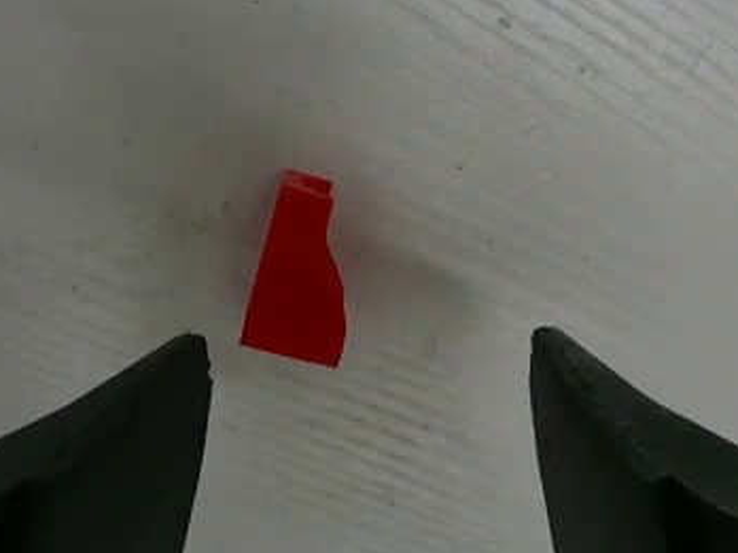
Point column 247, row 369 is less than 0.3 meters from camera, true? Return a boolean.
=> True
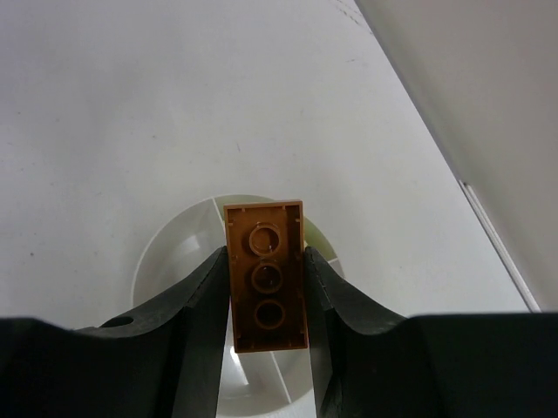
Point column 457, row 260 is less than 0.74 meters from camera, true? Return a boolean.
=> True
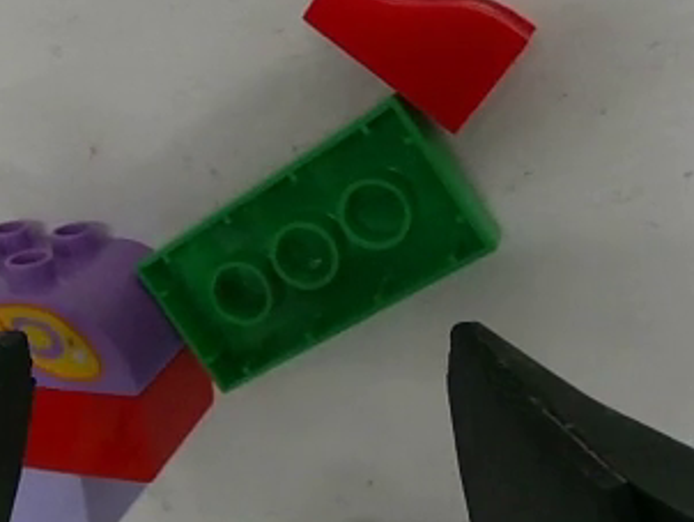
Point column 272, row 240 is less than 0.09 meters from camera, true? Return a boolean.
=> False
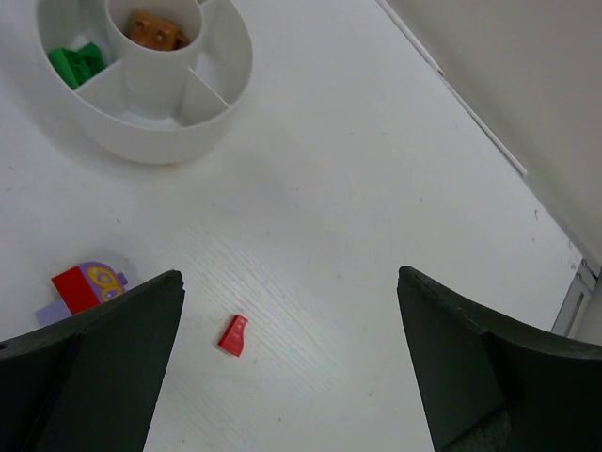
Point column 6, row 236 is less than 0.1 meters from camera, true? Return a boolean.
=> False
